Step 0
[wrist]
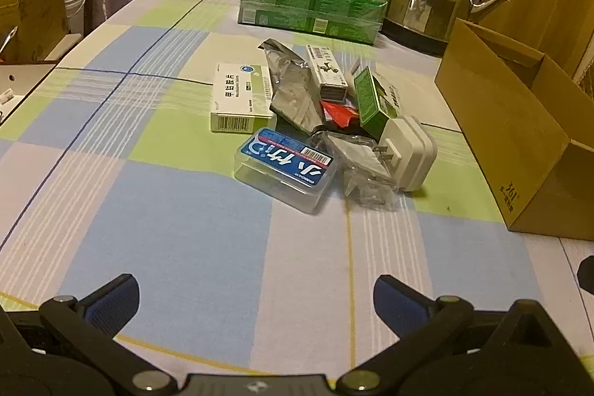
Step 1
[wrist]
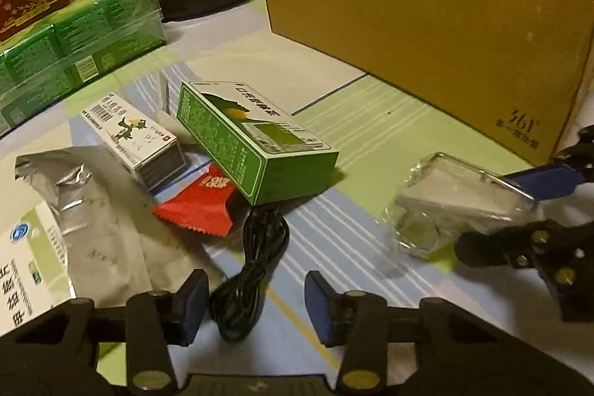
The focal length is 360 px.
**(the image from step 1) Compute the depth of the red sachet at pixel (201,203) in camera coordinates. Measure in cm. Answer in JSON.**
{"estimate_cm": 20}

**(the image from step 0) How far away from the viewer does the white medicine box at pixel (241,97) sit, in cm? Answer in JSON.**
{"estimate_cm": 40}

